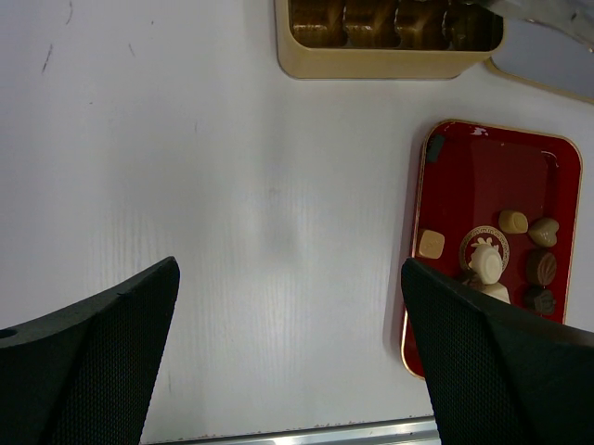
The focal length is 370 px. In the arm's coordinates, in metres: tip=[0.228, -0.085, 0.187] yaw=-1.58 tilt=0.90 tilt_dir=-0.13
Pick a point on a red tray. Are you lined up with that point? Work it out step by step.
Red tray: at (489, 171)
Where the gripper would land if it went straight down: (260, 247)
Gap right in the picture: about 0.221 m
Gap up in the picture: about 0.073 m
Picture right, in the arm's axes = (cos(yaw), sin(yaw)) = (cos(-1.58), sin(-1.58)) = (-0.009, -1.000)
Picture up, in the arm's axes = (-sin(yaw), cos(yaw)) = (1.000, -0.009)
Move = gap right * picture right + gap up * picture up = 0.221 * (-0.009, -1.000) + 0.073 * (1.000, -0.009) = (0.071, -0.222) m
New position = tip + move = (0.228, -0.085) + (0.071, -0.222) = (0.299, -0.307) m
Length of the move = sqrt(0.071^2 + (-0.222)^2) = 0.233 m
Lined up (within 0.02 m)? 0.233 >= 0.02, so no
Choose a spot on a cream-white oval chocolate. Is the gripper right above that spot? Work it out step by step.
Cream-white oval chocolate: at (487, 263)
Where the gripper would land if it went straight down: (260, 247)
Gap right in the picture: about 0.212 m
Gap up in the picture: about -0.016 m
Picture right, in the arm's axes = (cos(yaw), sin(yaw)) = (cos(-1.58), sin(-1.58)) = (-0.009, -1.000)
Picture up, in the arm's axes = (-sin(yaw), cos(yaw)) = (1.000, -0.009)
Move = gap right * picture right + gap up * picture up = 0.212 * (-0.009, -1.000) + (-0.016) * (1.000, -0.009) = (-0.018, -0.212) m
New position = tip + move = (0.228, -0.085) + (-0.018, -0.212) = (0.210, -0.297) m
Length of the move = sqrt((-0.018)^2 + (-0.212)^2) = 0.213 m
Lined up (within 0.02 m)? 0.213 >= 0.02, so no
